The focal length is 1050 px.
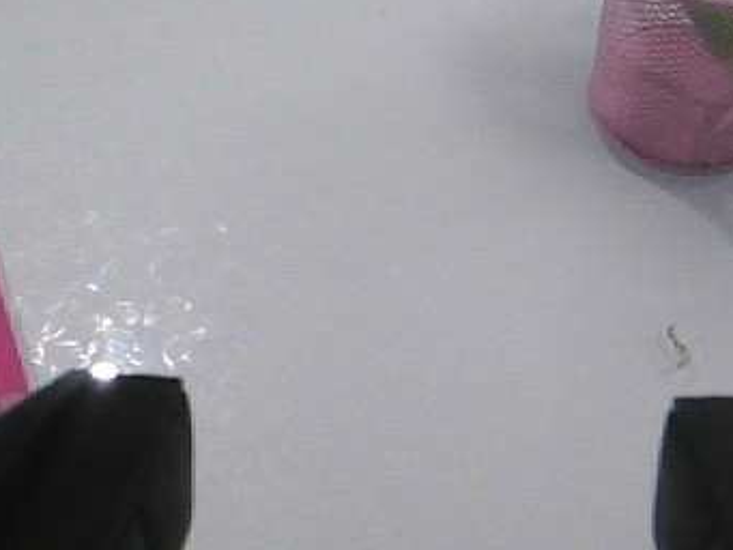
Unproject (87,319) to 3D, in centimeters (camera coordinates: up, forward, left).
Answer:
(-1.6, 40.7, 10.5)

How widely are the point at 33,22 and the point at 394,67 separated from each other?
0.556 feet

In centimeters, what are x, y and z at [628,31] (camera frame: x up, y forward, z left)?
(8.8, 37.3, -9.5)

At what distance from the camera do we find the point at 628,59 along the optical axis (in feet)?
1.264

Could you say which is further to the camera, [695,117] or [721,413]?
[695,117]

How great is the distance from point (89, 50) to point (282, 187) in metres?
0.122

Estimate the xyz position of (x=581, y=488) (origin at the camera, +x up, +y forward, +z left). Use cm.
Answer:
(-7.2, 35.6, -7.3)

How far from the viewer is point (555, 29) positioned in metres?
0.464

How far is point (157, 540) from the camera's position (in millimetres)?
105

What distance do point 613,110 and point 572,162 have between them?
0.088 feet

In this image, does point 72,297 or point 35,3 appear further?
point 35,3

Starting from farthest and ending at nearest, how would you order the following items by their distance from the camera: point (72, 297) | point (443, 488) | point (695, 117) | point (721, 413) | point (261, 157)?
point (261, 157)
point (72, 297)
point (695, 117)
point (443, 488)
point (721, 413)

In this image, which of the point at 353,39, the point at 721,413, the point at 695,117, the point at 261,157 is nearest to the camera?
the point at 721,413

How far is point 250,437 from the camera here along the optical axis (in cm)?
37.7

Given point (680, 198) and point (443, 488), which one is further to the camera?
point (680, 198)

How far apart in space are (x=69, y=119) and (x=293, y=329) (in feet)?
0.482

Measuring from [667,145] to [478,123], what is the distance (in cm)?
8.0

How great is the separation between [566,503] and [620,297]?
0.082m

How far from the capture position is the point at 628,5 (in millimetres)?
363

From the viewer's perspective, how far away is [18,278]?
0.420 metres

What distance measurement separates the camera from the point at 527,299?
39.5 centimetres

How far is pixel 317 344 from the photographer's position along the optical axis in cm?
39.3

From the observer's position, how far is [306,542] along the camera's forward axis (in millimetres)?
356
